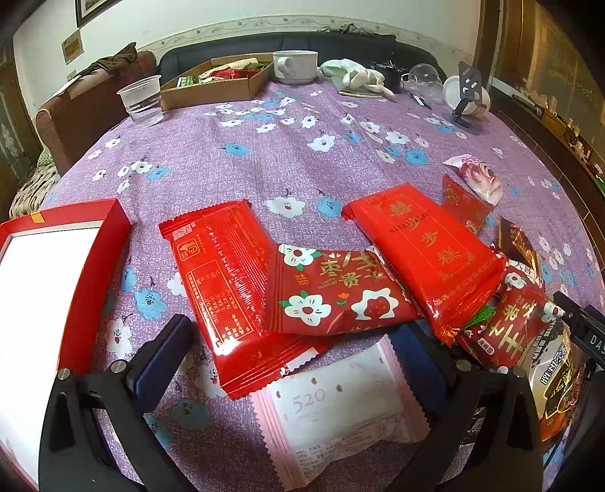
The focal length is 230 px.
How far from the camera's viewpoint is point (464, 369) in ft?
0.19

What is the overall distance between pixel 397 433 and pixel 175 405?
109 mm

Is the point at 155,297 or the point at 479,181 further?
the point at 479,181

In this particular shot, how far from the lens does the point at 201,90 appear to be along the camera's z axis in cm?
29.2

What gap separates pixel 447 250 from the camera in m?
0.10

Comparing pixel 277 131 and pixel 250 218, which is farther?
pixel 277 131

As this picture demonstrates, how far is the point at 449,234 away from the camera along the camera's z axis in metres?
0.11

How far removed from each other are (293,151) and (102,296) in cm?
19.5

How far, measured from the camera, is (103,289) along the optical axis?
0.12 m

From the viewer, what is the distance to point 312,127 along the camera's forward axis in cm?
22.5

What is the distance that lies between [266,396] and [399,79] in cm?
53.0

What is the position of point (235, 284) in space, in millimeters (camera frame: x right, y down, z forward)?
(-27, 17, 110)

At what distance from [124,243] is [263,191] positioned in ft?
0.38

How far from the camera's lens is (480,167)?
0.17 m

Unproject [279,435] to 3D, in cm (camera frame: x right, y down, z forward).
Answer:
(-0.5, 8.4, 8.1)

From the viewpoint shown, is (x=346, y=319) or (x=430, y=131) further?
(x=430, y=131)

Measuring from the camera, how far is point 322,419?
85 mm

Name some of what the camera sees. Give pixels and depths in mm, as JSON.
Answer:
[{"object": "white mug", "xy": [295, 66], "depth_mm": 322}, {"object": "long red packet", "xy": [223, 288], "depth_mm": 109}, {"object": "purple flowered tablecloth", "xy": [265, 159], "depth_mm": 195}, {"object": "cardboard box", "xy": [216, 81], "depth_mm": 282}, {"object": "red flowered packet", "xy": [337, 291], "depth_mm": 103}, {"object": "plastic cup", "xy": [142, 100], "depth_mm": 248}]
